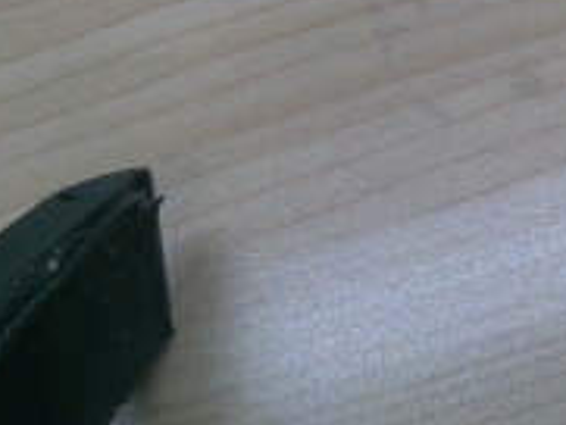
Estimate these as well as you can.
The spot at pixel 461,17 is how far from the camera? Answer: Looks like 11.1cm.
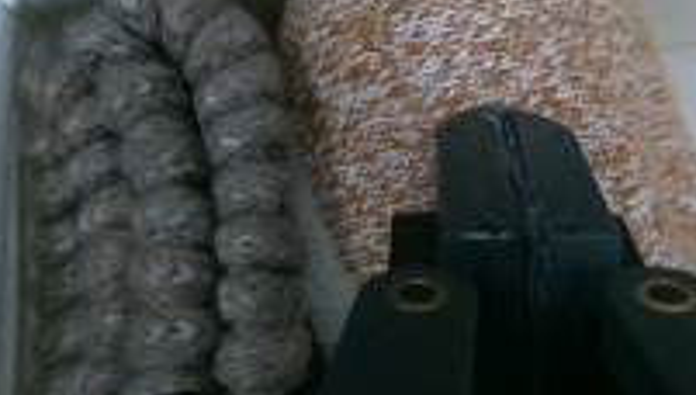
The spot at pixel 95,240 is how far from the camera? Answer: Looks like 11.9cm.
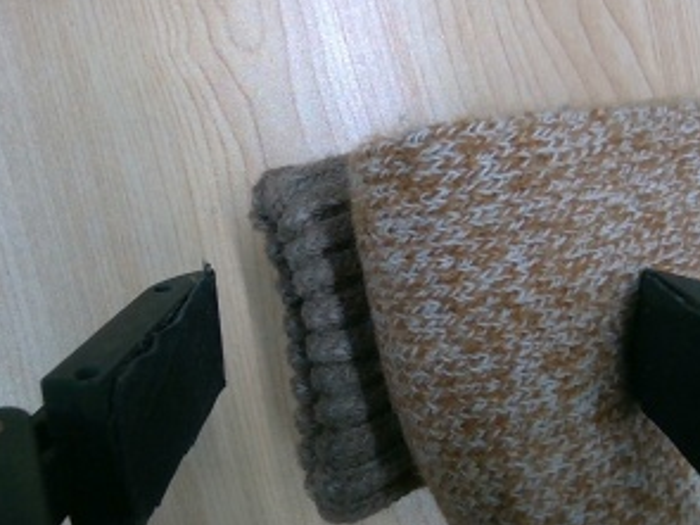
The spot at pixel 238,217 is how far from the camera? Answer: Looks like 14.9cm.
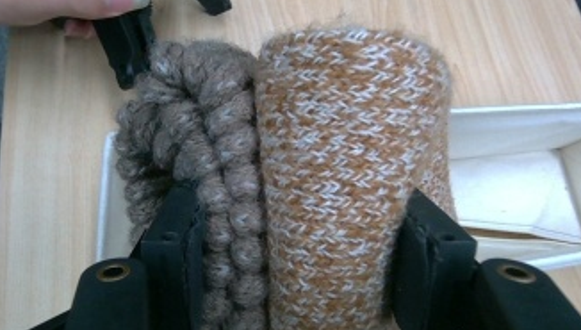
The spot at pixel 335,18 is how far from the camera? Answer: Looks like 38.6cm.
